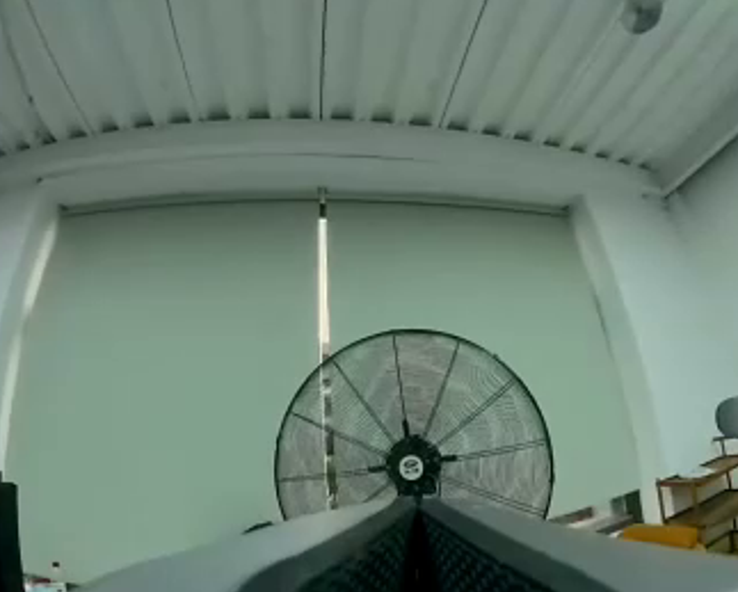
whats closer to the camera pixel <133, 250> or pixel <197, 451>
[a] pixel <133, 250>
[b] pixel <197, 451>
b

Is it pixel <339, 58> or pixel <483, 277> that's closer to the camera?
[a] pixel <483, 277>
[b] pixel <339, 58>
b

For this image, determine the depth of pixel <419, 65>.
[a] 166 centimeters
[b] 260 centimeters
a

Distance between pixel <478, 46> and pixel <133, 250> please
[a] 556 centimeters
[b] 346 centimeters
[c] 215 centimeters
c

